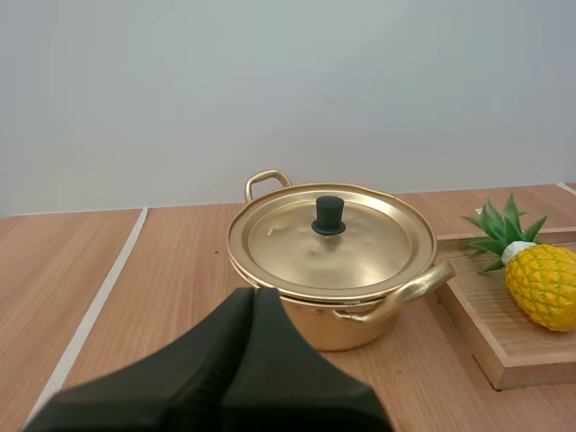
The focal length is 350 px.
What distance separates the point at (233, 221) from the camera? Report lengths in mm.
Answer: 308
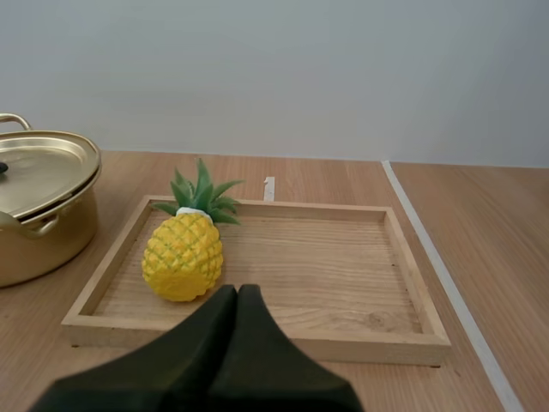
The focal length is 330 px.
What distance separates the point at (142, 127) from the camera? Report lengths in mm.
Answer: 469
